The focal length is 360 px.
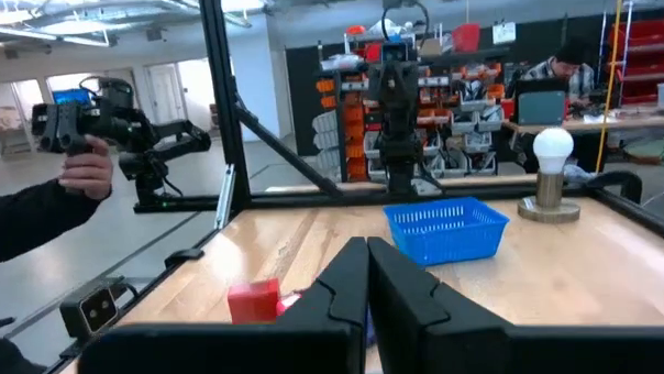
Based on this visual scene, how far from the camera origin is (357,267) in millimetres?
81

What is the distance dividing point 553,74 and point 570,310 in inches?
84.48

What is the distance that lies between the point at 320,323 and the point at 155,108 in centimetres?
511.2

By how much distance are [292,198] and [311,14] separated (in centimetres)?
393.0

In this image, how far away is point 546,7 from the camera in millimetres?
3616

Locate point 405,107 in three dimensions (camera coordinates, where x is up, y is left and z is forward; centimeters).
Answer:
(14.7, -13.6, 66.4)

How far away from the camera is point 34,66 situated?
4129mm

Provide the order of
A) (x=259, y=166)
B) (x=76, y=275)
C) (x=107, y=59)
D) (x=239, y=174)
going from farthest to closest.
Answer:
(x=107, y=59) → (x=259, y=166) → (x=76, y=275) → (x=239, y=174)

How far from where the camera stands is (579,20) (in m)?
3.425

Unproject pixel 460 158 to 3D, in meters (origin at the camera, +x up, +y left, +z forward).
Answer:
(0.170, -0.780, 2.176)

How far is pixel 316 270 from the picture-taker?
520mm

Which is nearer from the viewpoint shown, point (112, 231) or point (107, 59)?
point (112, 231)

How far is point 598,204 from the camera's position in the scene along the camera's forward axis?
65.4 cm

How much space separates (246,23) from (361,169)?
8.997 ft

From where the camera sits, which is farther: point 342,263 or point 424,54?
point 424,54

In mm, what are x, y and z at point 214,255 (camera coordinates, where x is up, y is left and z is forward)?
(-115, 195, 594)

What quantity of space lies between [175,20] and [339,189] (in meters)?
4.451

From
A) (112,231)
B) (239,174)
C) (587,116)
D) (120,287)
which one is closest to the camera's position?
(120,287)

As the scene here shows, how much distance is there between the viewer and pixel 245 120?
30.38 inches

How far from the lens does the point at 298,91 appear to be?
12.444 ft

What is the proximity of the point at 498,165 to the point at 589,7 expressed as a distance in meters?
2.562

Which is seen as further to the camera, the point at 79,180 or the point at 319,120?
the point at 319,120

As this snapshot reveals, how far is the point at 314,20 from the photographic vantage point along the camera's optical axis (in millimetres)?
4183
